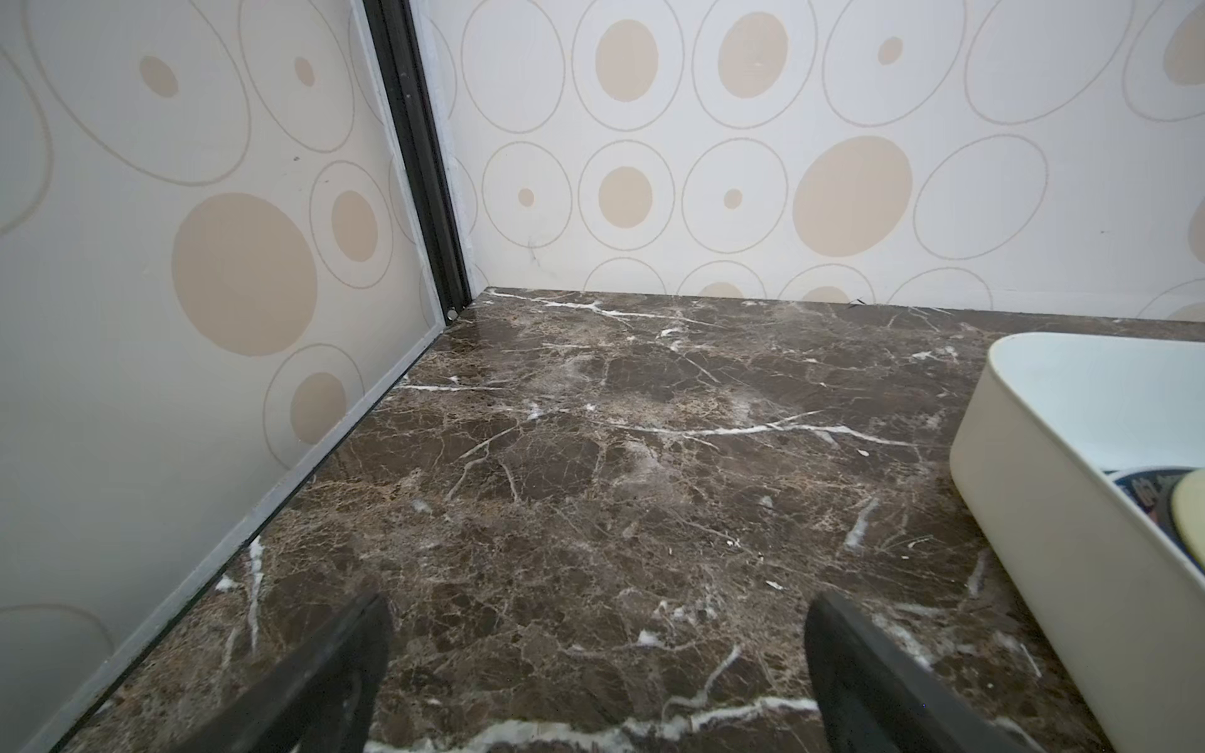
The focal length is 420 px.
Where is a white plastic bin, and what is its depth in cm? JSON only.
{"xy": [1081, 403], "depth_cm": 25.1}
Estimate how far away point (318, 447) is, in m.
0.363
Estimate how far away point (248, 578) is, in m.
0.224
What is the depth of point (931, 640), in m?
0.188
